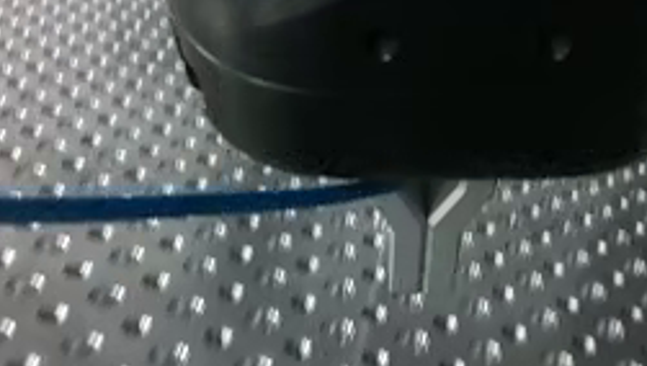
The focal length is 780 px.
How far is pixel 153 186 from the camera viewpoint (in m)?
0.258

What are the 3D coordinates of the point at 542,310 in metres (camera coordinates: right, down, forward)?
(0.064, 0.037, 0.225)

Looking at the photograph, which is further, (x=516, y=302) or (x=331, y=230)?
(x=331, y=230)

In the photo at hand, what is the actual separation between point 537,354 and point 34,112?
0.652 feet

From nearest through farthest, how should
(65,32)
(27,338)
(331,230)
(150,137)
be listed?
(27,338)
(331,230)
(150,137)
(65,32)

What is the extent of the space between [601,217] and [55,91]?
216 mm

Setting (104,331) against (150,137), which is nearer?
(104,331)

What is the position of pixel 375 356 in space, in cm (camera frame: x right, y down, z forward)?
(1.3, 4.4, 19.5)

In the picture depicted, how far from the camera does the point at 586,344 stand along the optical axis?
0.699 ft

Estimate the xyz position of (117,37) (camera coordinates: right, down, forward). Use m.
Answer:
(-0.099, -0.070, 0.389)

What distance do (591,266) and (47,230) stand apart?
0.558 ft

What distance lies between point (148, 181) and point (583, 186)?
17.1 cm

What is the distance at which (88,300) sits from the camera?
20.0 centimetres

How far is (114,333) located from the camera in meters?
0.189

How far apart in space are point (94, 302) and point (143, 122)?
0.383 ft

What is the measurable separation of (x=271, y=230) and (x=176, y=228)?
0.095 ft

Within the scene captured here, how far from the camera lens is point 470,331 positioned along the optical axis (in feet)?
0.695

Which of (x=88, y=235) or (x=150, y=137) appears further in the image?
(x=150, y=137)

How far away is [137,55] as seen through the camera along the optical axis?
36.8 cm

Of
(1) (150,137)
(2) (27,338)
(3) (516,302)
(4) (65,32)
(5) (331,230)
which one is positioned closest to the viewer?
(2) (27,338)

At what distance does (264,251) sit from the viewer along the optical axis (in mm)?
233

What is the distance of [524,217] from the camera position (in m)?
0.281

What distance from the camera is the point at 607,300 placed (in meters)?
0.238
